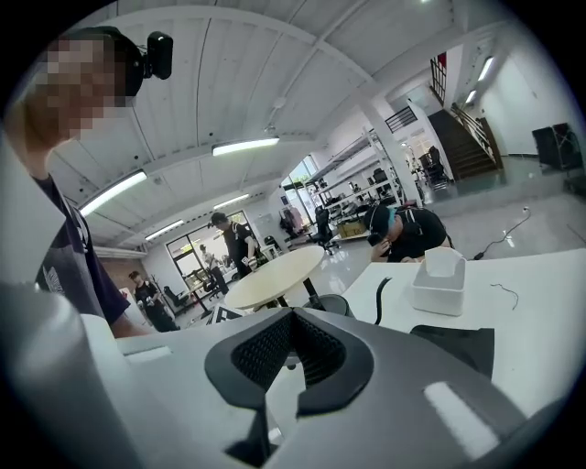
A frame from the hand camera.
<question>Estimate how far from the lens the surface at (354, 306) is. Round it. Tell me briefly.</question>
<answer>Relative to the camera, the surface at (354, 306) sits at a depth of 39 centimeters.</answer>
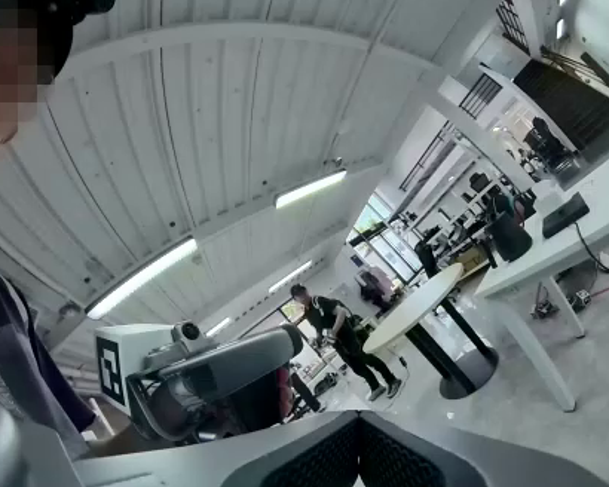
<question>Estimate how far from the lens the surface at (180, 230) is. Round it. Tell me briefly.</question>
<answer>Relative to the camera, the surface at (180, 230) sits at a depth of 243 centimeters.</answer>
